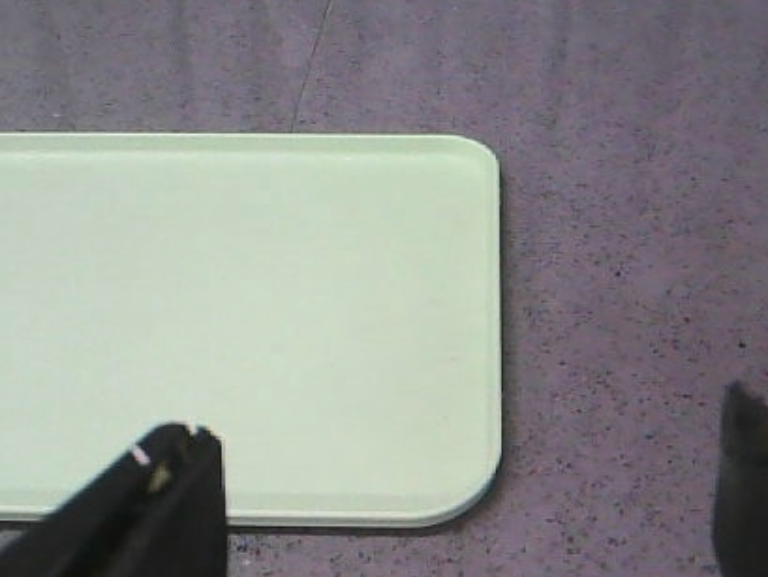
The gap between the jaw tips and the tray at pixel (64, 292) is about 15.2 in.
